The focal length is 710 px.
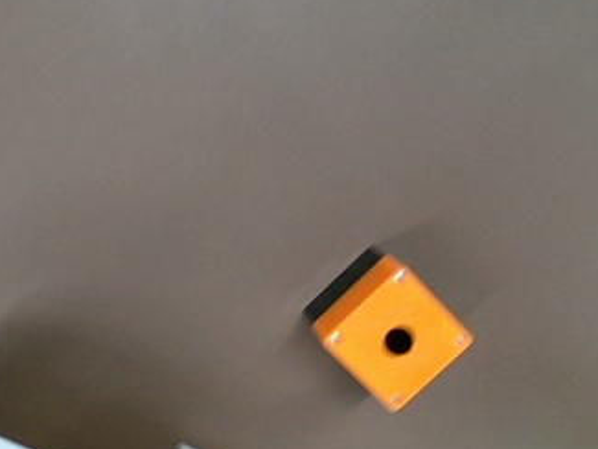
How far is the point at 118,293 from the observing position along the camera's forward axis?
1.649 ft

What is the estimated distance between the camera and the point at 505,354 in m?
0.58

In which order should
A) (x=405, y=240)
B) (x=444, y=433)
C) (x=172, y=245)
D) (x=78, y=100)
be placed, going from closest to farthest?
(x=78, y=100), (x=172, y=245), (x=405, y=240), (x=444, y=433)

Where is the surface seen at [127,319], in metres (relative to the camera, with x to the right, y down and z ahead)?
(-0.125, 0.069, 0.508)

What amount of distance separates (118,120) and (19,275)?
0.13 metres

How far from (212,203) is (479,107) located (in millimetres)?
201

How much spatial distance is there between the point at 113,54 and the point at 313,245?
0.637ft

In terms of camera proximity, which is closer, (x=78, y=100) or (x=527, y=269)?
(x=78, y=100)

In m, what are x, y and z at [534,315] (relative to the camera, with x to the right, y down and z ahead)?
(0.181, 0.072, 0.577)

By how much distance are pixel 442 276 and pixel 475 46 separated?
16.6 cm

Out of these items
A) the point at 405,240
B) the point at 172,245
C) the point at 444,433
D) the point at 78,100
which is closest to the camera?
the point at 78,100

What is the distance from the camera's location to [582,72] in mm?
542

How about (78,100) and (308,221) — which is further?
(308,221)

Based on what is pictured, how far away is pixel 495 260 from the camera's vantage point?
559 mm

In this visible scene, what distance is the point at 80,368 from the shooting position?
507 millimetres

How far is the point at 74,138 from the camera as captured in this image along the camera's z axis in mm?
474

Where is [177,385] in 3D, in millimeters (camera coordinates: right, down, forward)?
(-92, 122, 526)

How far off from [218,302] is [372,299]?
4.54 inches

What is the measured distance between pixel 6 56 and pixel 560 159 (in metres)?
0.40

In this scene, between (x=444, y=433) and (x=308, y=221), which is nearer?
(x=308, y=221)

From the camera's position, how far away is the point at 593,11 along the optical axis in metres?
0.53

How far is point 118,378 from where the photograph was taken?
1.689ft

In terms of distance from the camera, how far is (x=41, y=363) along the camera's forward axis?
500 millimetres
